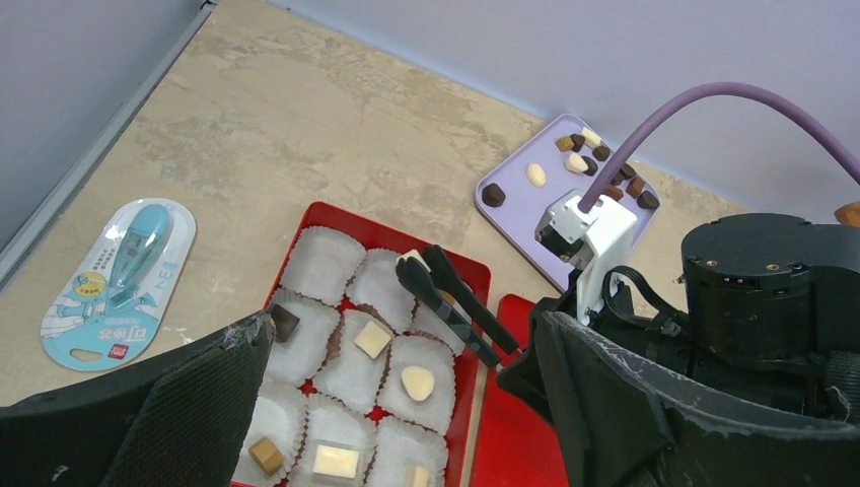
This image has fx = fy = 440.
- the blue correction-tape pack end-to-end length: 0.165 meters
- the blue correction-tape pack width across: 0.082 meters
